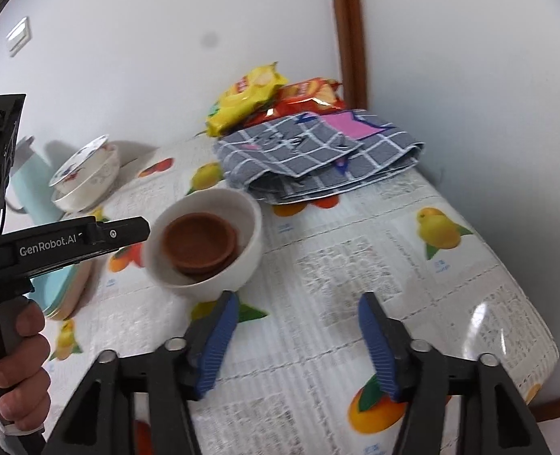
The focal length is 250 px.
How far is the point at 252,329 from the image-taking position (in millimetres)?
206

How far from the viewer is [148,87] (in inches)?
18.03

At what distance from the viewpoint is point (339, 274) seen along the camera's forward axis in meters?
0.225

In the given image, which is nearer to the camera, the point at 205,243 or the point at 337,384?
the point at 337,384

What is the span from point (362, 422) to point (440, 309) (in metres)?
0.115

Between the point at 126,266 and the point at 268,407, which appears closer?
the point at 268,407

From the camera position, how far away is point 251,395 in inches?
6.48

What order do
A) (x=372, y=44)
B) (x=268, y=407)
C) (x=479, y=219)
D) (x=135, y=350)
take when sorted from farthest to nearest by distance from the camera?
1. (x=372, y=44)
2. (x=479, y=219)
3. (x=135, y=350)
4. (x=268, y=407)

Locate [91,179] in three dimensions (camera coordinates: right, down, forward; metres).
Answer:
(-0.369, -0.094, 0.376)

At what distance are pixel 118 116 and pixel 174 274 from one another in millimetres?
505

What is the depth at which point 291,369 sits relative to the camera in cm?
17.5

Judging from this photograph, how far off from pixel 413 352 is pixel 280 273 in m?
0.181

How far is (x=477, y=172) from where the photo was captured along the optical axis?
0.312 metres

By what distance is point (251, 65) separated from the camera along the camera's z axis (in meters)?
0.499

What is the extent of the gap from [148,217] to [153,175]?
0.456 ft

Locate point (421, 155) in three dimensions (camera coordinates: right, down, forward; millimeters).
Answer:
(296, -154, 448)

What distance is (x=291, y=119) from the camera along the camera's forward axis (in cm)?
37.1

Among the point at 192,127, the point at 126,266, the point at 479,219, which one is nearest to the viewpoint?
the point at 126,266

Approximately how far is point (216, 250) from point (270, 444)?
0.174m

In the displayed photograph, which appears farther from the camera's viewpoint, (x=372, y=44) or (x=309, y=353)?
(x=372, y=44)

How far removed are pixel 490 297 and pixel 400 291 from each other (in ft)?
0.313

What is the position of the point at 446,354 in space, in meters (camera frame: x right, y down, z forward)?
(0.131, 0.101, 0.146)

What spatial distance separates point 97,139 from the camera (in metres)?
0.465
